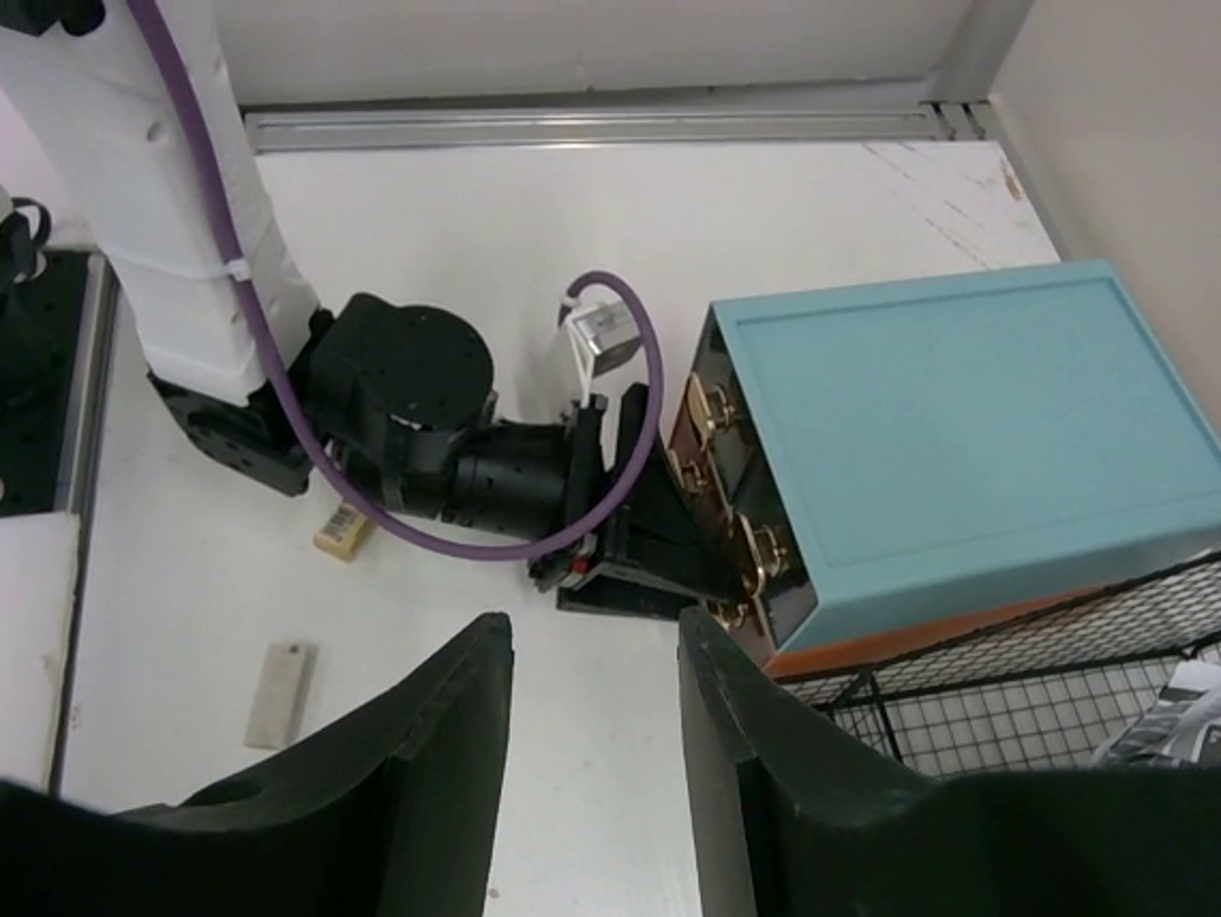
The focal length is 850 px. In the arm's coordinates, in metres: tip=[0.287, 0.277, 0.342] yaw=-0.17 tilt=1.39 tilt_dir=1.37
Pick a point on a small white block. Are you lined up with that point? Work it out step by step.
Small white block: at (281, 697)
Going straight down, the gripper lands at: (524, 870)
Error right in the image ≈ -0.131 m
Error up in the image ≈ 0.083 m
Image right, in the arm's axes = (cos(yaw), sin(yaw)) = (cos(-0.17), sin(-0.17)) = (0.986, -0.169)
Image up, in the arm's axes = (-sin(yaw), cos(yaw)) = (0.169, 0.986)
Move = error right × image right + error up × image up = -0.131 × (0.986, -0.169) + 0.083 × (0.169, 0.986) = (-0.115, 0.104) m
Target = tip + move = (0.287, 0.277) + (-0.115, 0.104) = (0.172, 0.381) m
Distance to move = √((-0.115)² + 0.104²) = 0.155 m
Lined up (within 0.02 m)? 0.155 ≥ 0.02, so no
